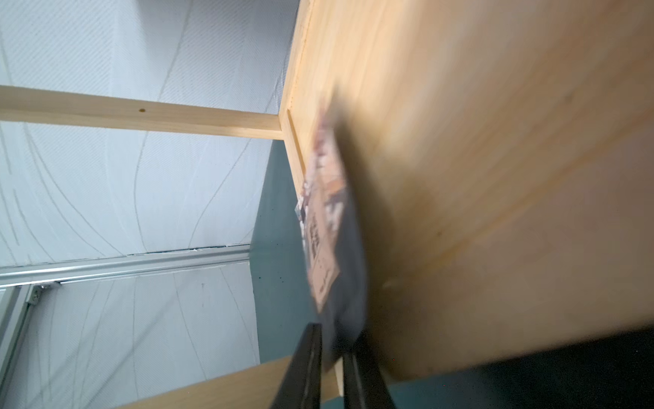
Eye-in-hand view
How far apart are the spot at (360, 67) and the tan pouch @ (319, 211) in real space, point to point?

Approximately 2.3 inches

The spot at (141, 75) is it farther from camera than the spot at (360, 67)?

Yes

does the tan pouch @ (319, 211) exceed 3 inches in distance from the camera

Yes

